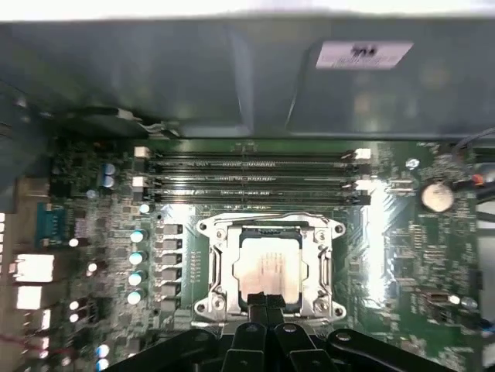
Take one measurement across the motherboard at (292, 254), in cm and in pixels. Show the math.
Physical size ≈ 29.3 cm
Endpoints: (39, 254), (477, 255)
Size in the image = √((477 - 39)² + (255 - 254)²) = 438 px
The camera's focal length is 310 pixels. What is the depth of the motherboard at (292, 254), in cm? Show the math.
Distance = focal length × physical size / size in the image = 310 × 29.3 / 438 = 20.7 cm
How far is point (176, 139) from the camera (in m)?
0.226
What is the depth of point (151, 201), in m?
0.215
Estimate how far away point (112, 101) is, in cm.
16.6
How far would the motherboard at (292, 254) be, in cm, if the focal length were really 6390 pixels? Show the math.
Distance = focal length × physical size / size in the image = 6390 × 29.3 / 438 = 427.5 cm
